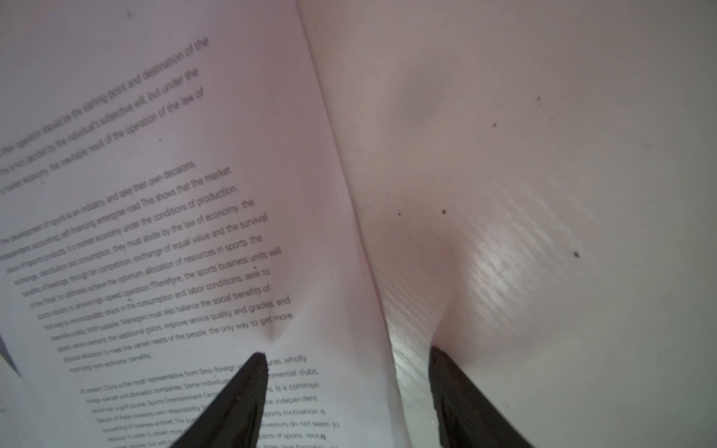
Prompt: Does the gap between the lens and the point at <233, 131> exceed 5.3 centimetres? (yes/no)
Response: yes

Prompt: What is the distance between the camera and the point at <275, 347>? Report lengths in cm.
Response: 11.4

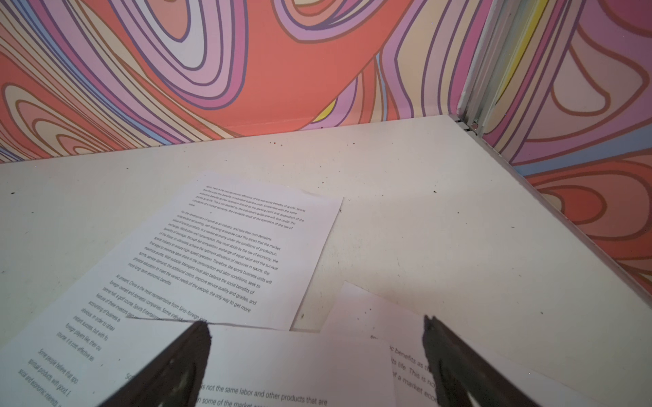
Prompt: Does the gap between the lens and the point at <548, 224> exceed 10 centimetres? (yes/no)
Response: yes

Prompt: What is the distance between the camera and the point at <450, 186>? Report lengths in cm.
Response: 26.2

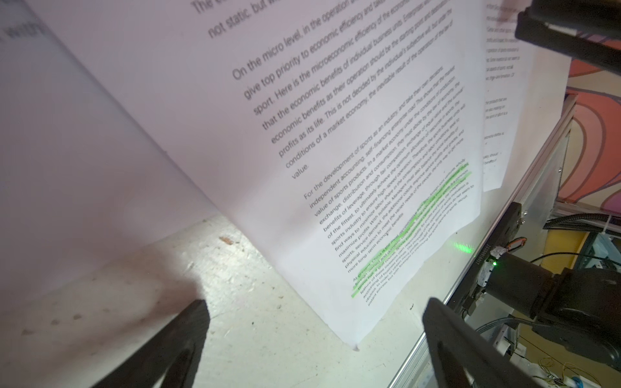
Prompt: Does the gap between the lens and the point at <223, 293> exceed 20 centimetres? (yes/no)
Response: no

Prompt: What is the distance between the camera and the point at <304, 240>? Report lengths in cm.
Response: 12.3

